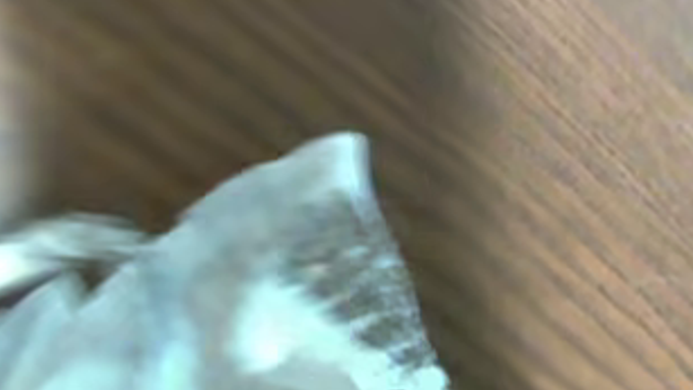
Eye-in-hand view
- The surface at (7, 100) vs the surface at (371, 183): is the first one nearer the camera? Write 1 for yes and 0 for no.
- 1
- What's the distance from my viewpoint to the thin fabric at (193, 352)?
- about 185 mm
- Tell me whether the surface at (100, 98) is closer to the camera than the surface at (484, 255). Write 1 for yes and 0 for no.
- 1
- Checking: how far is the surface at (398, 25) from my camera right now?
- about 204 mm
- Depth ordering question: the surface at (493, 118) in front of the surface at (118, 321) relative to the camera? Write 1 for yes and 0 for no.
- 0
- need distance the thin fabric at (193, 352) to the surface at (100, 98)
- about 67 mm
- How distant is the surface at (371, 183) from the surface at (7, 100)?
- about 95 mm
